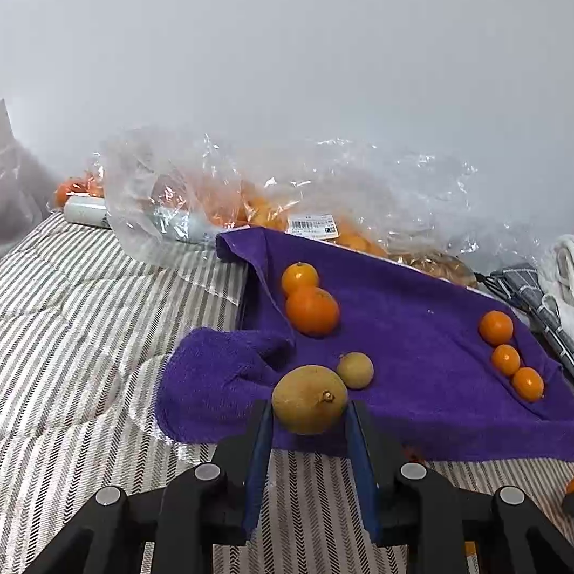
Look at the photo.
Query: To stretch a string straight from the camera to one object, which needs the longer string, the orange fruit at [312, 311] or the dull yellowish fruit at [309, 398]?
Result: the orange fruit
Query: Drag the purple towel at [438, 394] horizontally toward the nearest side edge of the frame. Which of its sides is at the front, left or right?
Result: right
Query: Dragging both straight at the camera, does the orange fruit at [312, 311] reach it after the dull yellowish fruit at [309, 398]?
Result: yes
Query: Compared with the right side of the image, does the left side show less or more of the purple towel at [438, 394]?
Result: less
